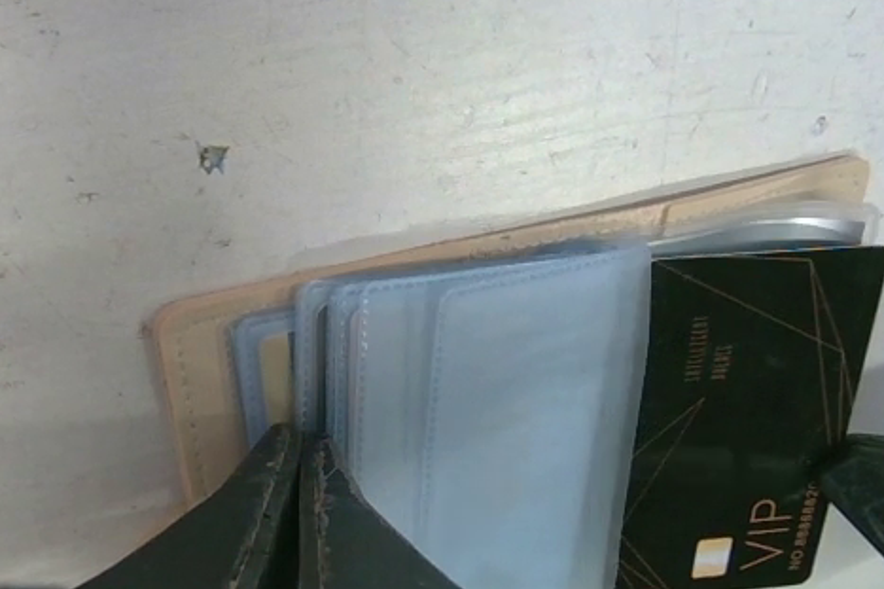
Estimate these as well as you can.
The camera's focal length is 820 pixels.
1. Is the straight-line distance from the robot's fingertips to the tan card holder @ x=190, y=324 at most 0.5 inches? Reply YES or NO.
NO
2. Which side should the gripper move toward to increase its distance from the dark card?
left
